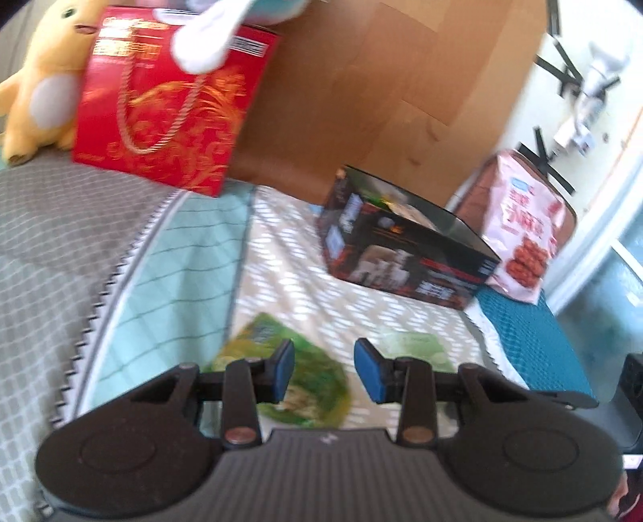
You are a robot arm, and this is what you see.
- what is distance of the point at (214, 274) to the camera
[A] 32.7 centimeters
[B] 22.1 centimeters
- [B] 22.1 centimeters
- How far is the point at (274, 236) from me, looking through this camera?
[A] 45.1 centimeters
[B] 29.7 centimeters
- [B] 29.7 centimeters
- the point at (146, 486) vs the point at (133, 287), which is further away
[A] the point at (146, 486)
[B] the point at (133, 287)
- [B] the point at (133, 287)
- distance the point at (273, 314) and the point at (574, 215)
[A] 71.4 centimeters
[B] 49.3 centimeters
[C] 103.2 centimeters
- [A] 71.4 centimeters
